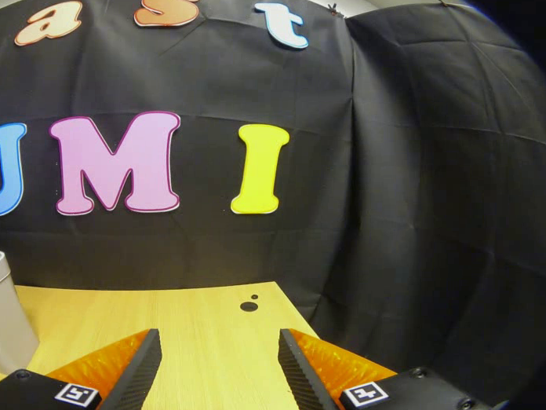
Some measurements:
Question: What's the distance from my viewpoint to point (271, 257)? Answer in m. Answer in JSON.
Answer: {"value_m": 0.858}

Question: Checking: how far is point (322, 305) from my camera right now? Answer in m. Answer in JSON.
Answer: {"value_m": 1.005}

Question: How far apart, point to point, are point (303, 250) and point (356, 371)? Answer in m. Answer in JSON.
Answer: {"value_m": 0.830}

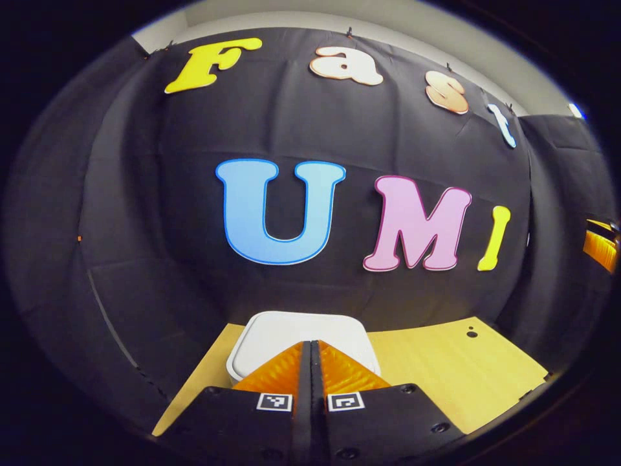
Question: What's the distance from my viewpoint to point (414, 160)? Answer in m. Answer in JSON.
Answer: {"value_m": 0.498}

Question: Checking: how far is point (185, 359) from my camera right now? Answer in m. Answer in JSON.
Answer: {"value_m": 0.641}

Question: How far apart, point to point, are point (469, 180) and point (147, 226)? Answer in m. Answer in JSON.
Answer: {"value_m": 1.035}

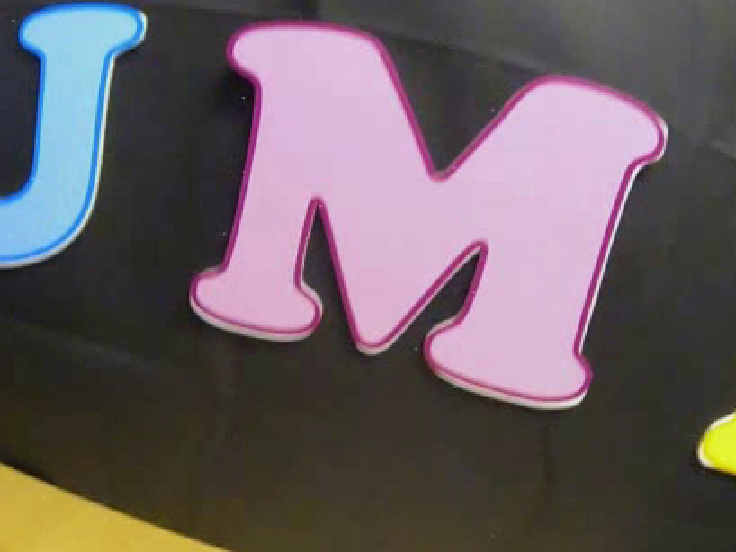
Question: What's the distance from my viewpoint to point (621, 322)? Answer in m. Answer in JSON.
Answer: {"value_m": 0.479}

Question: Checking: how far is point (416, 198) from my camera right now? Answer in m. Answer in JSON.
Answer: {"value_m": 0.467}

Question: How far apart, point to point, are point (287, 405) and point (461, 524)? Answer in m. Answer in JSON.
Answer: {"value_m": 0.234}

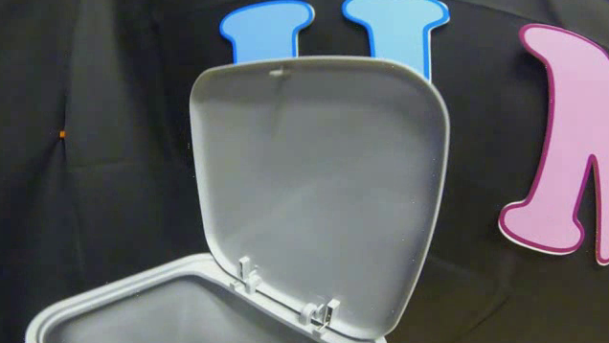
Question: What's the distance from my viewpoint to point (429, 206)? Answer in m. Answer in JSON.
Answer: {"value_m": 0.148}

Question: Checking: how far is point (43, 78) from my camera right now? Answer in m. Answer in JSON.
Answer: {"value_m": 0.497}

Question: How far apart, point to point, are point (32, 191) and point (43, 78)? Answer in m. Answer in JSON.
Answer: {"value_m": 0.328}

